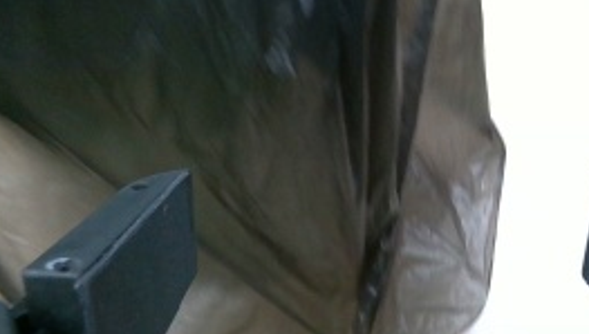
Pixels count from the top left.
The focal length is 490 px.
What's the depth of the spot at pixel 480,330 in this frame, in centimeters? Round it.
About 22 centimeters
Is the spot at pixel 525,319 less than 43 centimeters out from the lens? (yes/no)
Yes
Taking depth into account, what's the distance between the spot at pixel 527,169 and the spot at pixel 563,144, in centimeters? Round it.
About 3 centimeters
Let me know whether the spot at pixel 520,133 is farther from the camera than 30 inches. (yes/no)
No
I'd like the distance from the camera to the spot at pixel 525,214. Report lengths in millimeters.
About 255 millimeters
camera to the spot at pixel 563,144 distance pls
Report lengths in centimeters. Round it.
About 28 centimeters
